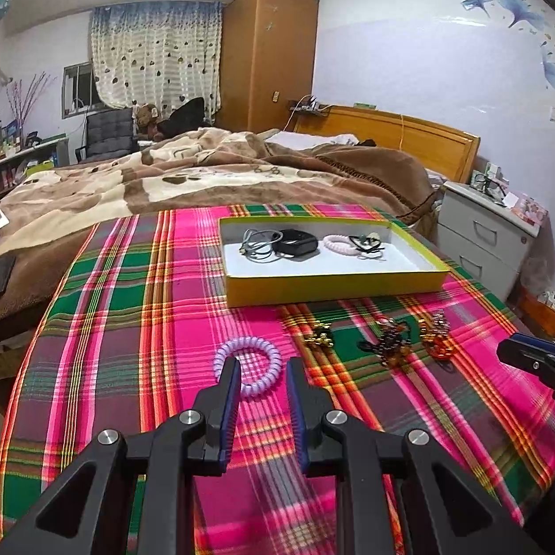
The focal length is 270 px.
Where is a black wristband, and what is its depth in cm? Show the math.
Pixel: (296, 243)
Opposite edges: (280, 239), (317, 248)
Span in the image = √((317 − 280)² + (248 − 239)²) = 38 px
Real span ≈ 5.0 cm
Depth = focal length × real span / span in the image = 270 × 5.0 / 38 = 35.5 cm
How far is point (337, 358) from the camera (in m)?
0.215
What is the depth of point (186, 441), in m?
0.069
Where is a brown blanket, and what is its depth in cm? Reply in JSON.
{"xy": [189, 182], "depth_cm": 77.4}
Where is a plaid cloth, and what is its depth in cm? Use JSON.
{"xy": [135, 323], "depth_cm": 22.7}
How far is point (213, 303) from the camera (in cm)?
25.9
